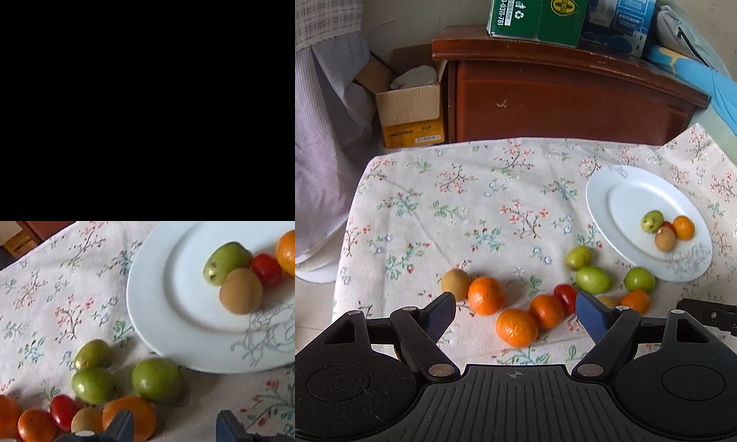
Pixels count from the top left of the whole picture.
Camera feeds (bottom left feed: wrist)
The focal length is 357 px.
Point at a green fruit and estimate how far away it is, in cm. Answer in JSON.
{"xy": [226, 262], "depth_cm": 23.6}
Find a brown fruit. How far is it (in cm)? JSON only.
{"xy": [241, 291], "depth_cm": 22.0}
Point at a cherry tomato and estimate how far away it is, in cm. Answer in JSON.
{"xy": [267, 269], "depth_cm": 22.7}
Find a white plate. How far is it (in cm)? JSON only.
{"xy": [157, 310], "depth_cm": 26.4}
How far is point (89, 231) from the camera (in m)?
0.398
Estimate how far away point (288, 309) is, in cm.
22.1
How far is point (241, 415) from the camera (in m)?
0.197
